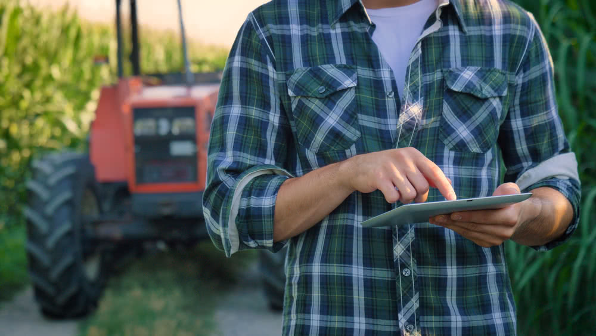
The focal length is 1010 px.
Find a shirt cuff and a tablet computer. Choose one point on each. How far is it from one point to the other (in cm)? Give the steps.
Shirt cuff: at (252, 210), depth ≈ 146.6 cm
Tablet computer: at (441, 209), depth ≈ 129.8 cm
Difference in the image plane ≈ 25.1 cm
Depth difference = 146.6 − 129.8 = 16.8 cm
Straight-line distance = √(difference in the image plane² + depth difference²) = √(25.1² + 16.8²) = 30.2 cm
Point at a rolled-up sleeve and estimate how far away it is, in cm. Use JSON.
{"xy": [245, 148], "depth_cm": 150.7}
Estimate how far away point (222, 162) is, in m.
1.50
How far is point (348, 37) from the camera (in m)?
1.55
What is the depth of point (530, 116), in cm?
160.0
